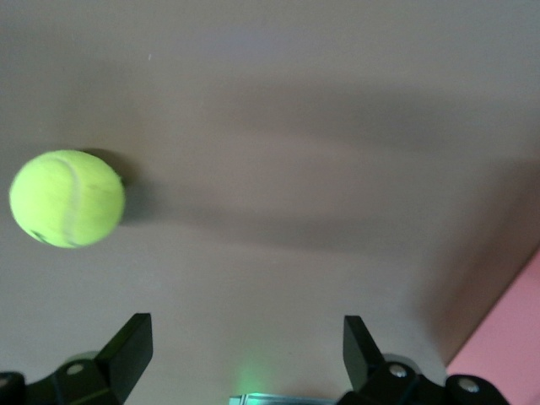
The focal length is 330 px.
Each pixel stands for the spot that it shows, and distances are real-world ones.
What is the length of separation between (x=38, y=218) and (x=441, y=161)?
0.935 feet

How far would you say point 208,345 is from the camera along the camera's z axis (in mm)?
364

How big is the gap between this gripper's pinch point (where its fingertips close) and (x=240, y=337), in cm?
21.4

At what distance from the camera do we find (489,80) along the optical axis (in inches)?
8.60

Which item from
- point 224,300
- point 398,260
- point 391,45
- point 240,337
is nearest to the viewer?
point 391,45

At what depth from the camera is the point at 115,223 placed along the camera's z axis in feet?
0.773

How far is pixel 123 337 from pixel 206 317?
0.732ft

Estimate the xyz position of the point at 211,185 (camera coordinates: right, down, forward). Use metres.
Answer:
(-0.048, -0.015, 0.256)

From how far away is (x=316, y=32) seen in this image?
20.2 cm

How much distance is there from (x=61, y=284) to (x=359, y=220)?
285mm

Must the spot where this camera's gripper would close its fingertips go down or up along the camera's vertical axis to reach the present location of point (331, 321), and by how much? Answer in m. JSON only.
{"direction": "down", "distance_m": 0.065}

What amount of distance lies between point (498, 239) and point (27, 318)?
46.7 cm

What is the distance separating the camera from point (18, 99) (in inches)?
8.64

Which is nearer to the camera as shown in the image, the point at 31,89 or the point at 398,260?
the point at 31,89

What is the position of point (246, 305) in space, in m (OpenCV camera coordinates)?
(-0.026, 0.102, 0.329)

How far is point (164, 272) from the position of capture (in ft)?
0.996

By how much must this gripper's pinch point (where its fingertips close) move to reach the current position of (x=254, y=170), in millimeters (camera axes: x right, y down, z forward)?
(-3, -86, 87)

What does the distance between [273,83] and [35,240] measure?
245 mm

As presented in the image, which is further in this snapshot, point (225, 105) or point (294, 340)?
point (294, 340)

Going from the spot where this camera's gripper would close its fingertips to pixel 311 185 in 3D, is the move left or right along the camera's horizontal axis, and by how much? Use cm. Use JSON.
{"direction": "right", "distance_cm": 4.2}

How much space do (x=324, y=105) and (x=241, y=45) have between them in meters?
0.067

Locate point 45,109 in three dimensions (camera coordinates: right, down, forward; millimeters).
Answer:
(-156, -65, 223)

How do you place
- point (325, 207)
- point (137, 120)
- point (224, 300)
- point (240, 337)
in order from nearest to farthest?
1. point (137, 120)
2. point (325, 207)
3. point (224, 300)
4. point (240, 337)

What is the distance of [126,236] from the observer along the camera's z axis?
0.924ft

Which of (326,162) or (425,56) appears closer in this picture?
(425,56)

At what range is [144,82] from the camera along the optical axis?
0.706 ft

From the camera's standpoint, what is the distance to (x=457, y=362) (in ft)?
1.233
